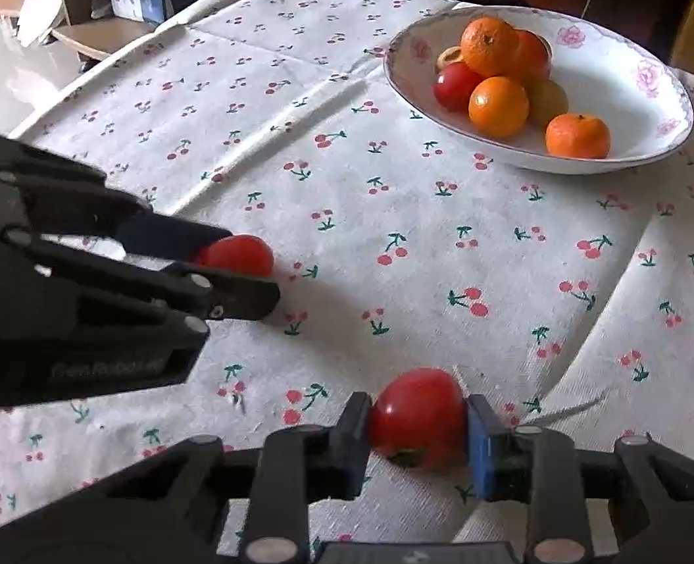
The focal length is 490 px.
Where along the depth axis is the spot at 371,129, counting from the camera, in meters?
0.268 m
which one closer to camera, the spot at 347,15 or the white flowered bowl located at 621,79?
the white flowered bowl located at 621,79
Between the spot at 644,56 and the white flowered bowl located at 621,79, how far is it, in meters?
0.024 m
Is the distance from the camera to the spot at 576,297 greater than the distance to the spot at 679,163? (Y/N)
N
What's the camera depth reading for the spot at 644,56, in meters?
0.252 m
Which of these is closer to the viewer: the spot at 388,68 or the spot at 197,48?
the spot at 388,68
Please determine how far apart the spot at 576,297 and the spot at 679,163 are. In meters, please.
0.131 m
